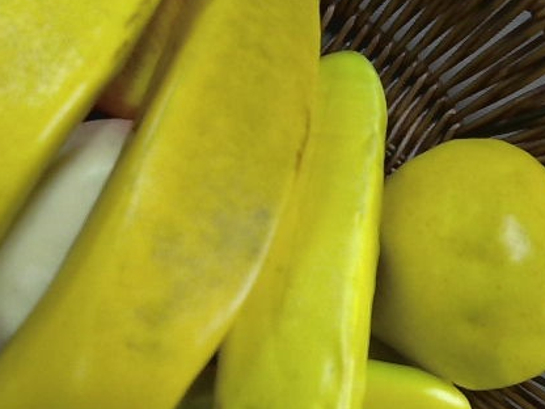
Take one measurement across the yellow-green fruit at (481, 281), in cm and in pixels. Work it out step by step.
Physical span ≈ 7.3 cm
Endpoints: (481, 139), (481, 388)
Span in pixels = 388 - 139 = 249 px
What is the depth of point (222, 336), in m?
0.129
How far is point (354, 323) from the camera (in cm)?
13.7
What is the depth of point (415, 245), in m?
0.167
